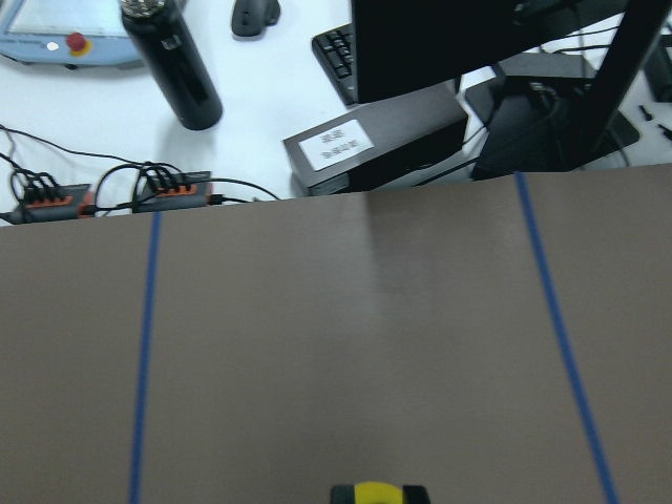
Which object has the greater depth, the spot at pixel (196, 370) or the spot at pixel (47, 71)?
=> the spot at pixel (47, 71)
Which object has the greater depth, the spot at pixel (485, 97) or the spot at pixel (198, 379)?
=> the spot at pixel (485, 97)
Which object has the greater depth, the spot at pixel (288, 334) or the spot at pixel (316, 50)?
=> the spot at pixel (316, 50)
